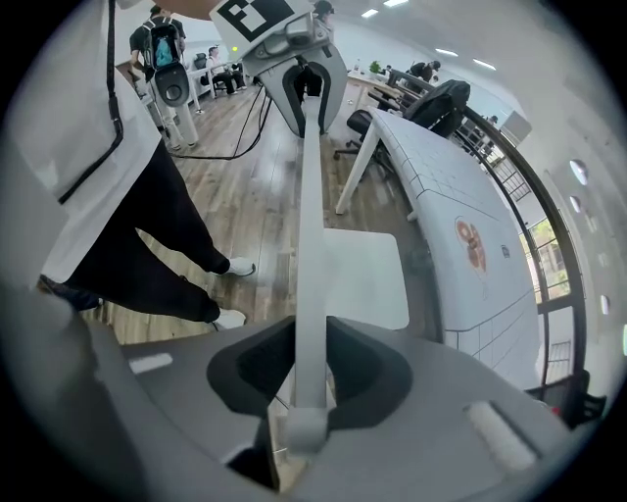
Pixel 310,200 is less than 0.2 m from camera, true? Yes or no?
Yes.
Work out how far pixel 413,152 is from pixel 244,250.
About 1.008 m.
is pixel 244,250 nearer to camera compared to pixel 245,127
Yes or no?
Yes.
